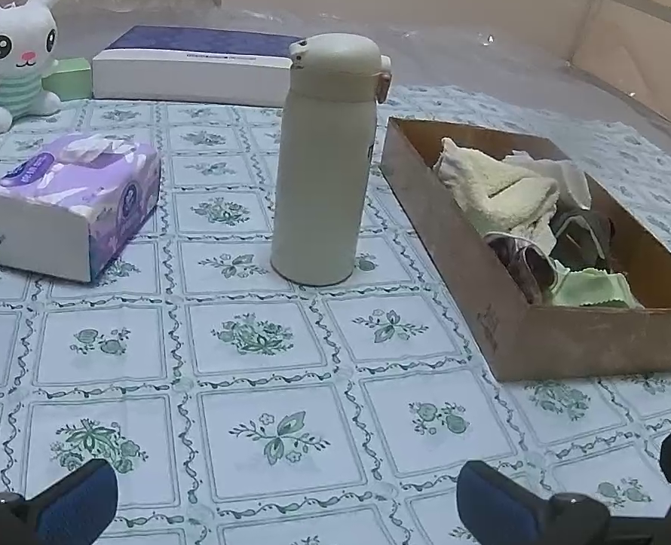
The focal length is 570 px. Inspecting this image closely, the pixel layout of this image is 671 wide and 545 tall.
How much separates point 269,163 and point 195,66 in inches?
9.19

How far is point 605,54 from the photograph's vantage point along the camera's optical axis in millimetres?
1683

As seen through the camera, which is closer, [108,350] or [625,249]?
[108,350]

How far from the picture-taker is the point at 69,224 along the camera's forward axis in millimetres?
357

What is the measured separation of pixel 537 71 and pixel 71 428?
4.997ft

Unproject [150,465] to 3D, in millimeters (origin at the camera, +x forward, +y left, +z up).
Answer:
(272, 97, -101)

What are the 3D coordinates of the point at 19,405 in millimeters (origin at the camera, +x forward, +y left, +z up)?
(282, 183, -74)

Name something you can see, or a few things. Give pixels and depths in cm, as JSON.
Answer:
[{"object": "pale yellow towel", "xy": [500, 185], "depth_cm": 51.6}, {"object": "brown cardboard box", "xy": [590, 339], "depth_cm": 36.9}, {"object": "white plush rabbit", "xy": [13, 56], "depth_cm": 55.8}, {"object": "purple tissue pack", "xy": [74, 215], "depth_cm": 35.4}, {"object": "light green cloth", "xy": [594, 290], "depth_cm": 38.5}, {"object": "floral tablecloth", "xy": [228, 381], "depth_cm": 33.2}]

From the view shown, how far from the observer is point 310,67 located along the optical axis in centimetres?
35.4

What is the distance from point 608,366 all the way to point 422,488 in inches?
7.71

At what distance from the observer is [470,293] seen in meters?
0.418

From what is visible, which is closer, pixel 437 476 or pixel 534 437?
pixel 437 476

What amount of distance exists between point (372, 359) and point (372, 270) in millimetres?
111

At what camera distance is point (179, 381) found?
323mm

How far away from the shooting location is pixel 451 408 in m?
0.345

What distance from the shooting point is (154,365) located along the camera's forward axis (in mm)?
331

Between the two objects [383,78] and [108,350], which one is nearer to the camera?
[108,350]

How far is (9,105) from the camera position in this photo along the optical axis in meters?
0.599
